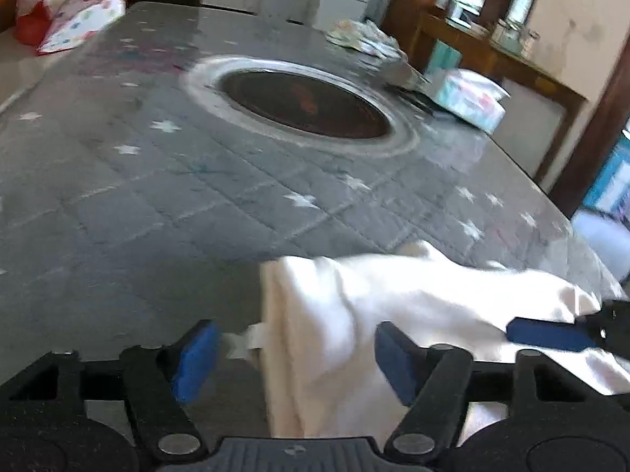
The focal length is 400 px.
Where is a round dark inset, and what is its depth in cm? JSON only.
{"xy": [307, 104], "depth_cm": 50.2}
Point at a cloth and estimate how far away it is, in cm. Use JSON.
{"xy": [325, 386], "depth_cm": 16.5}
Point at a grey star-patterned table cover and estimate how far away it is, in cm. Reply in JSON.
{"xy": [112, 216], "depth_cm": 24.4}
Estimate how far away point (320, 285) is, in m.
0.21
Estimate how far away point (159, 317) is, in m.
0.20
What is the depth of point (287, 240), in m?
0.27
